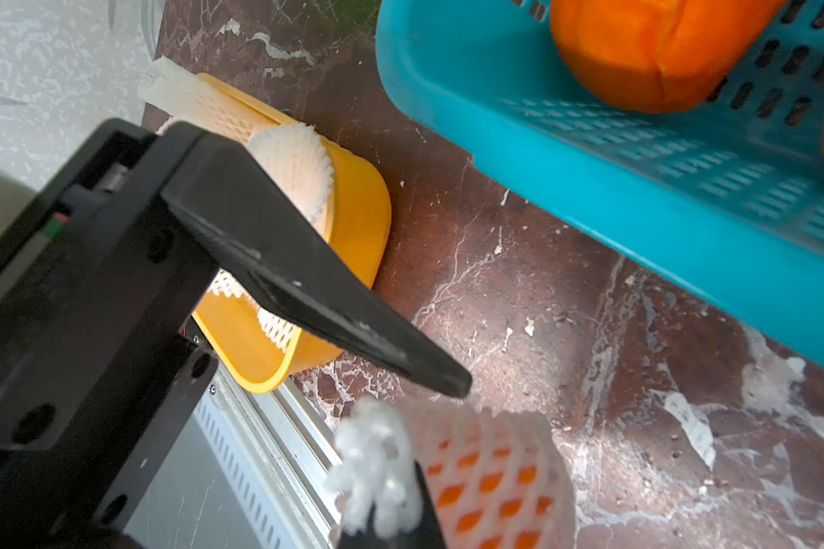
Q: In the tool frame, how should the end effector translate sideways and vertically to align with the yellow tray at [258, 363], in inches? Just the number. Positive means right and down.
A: [-3.5, 4.7]
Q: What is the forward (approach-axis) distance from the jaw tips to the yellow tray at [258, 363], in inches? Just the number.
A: 6.4
